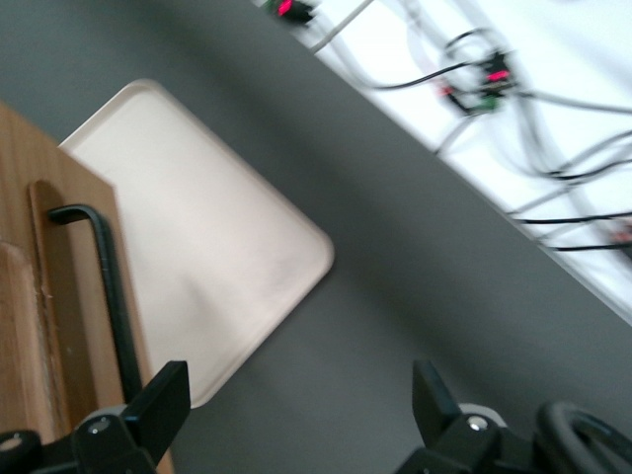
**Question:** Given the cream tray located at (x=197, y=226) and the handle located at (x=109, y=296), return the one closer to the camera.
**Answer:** The handle

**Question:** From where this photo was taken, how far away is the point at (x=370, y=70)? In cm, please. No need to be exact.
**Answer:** Approx. 54cm

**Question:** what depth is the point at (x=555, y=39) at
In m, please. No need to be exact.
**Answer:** Approx. 0.54m

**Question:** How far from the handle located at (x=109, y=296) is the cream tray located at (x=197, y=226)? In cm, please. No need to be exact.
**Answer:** Approx. 30cm

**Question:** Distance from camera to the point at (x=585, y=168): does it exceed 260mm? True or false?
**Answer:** True

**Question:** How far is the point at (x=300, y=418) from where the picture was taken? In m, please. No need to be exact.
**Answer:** Approx. 0.45m

